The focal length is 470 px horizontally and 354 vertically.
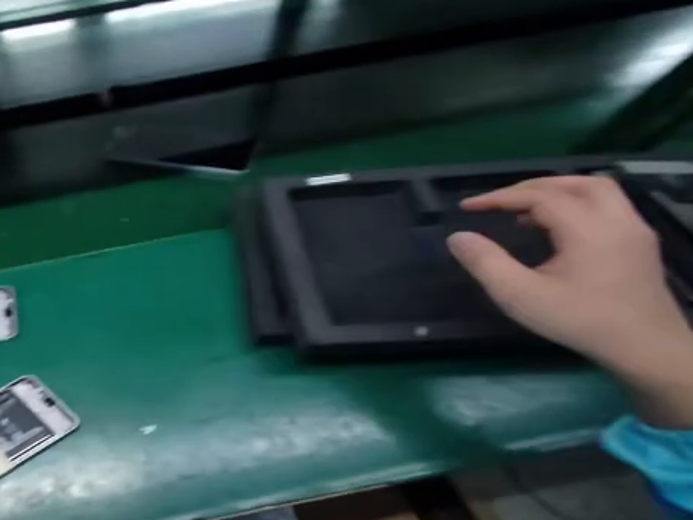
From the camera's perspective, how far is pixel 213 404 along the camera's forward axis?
1.183ft

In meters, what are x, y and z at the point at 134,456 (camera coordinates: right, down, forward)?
(-0.136, 0.190, 0.309)

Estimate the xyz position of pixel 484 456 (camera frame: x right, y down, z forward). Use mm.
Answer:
(111, 214, 454)

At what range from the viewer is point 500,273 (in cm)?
35.2

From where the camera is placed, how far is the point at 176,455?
322 mm

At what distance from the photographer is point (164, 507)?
29.2 cm

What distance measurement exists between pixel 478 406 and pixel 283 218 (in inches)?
9.92

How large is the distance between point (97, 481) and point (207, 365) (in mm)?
154

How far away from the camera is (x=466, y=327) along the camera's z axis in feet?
1.37

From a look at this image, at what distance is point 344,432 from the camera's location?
38.4 centimetres

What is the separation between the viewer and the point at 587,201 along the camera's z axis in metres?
0.37

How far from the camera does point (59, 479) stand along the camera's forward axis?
275 millimetres

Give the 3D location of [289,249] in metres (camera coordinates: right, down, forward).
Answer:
(-0.042, -0.014, 0.424)

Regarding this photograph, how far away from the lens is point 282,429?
364 millimetres
